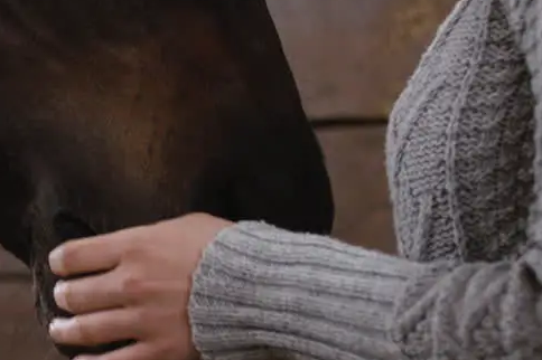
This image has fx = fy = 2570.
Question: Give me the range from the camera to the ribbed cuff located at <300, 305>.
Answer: Roughly 1.34 metres.

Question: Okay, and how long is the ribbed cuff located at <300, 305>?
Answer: Roughly 0.10 metres.

